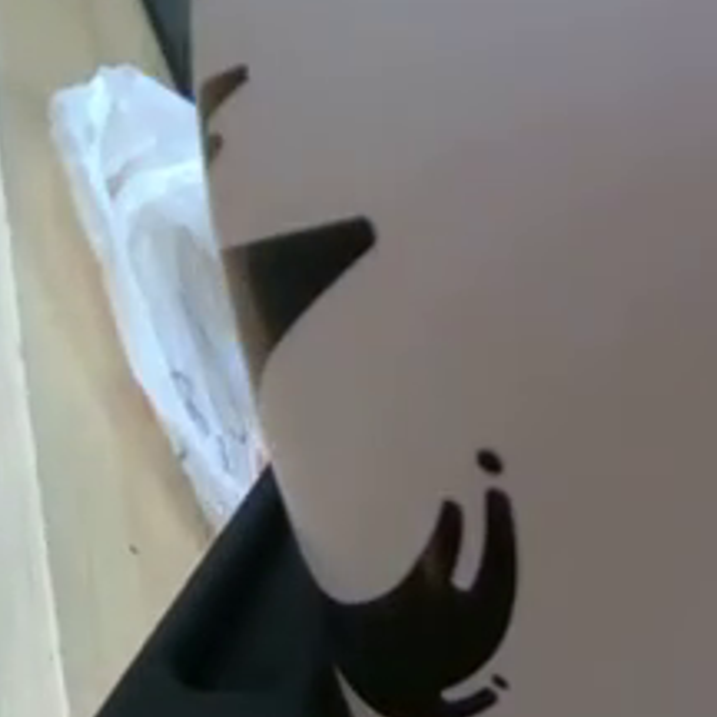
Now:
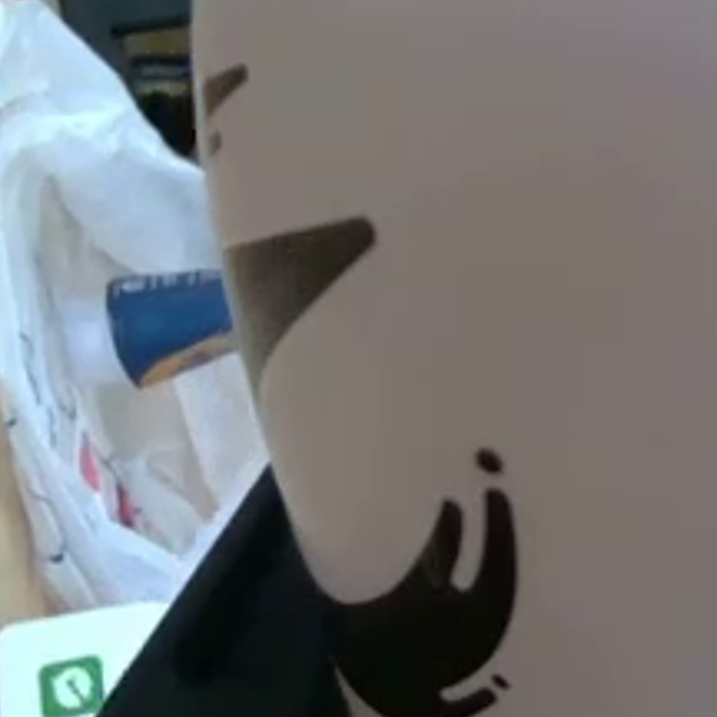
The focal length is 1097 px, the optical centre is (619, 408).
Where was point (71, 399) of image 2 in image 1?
[241, 426]
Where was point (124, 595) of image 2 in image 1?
hidden
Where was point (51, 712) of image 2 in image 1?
hidden
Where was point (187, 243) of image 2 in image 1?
hidden
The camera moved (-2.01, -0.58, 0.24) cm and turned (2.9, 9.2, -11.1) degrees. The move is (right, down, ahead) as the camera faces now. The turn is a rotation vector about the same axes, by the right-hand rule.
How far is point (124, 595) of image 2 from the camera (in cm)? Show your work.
Match in image 1: hidden, so can't triangulate
Depth ≈ 44.0 cm
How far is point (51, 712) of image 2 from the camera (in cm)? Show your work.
Match in image 1: hidden, so can't triangulate
Depth ≈ 32.3 cm
